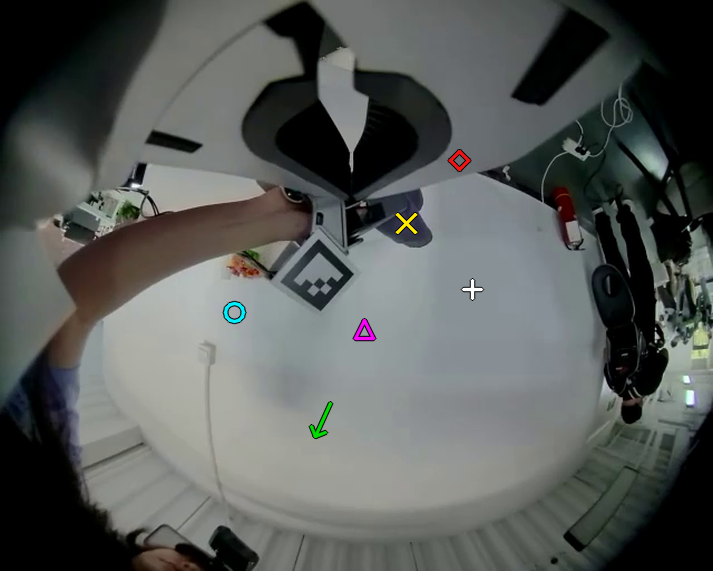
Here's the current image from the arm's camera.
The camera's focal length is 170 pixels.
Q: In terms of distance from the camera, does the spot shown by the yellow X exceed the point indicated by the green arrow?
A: No
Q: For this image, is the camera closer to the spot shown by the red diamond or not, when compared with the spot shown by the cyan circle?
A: Yes
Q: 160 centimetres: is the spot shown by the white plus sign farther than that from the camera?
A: No
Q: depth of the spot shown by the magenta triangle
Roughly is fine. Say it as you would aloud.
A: Sixty-five centimetres
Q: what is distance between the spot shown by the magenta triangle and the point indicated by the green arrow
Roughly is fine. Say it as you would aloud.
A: Fifty-two centimetres
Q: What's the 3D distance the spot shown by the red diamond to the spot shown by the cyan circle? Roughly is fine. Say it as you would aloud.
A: Eighty-seven centimetres
